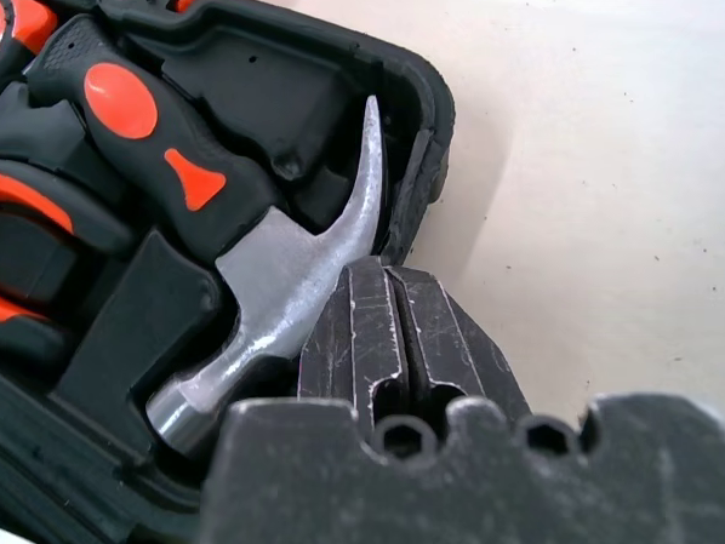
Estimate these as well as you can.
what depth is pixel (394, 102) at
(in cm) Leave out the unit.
13.5
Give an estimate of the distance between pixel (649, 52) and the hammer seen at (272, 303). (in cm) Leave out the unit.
14.0
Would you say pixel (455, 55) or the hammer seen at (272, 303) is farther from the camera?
pixel (455, 55)
